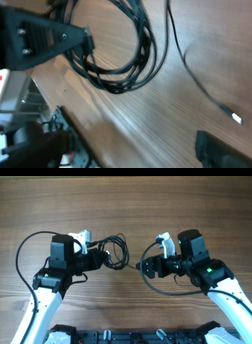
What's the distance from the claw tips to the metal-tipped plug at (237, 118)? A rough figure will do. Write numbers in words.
Twenty centimetres.
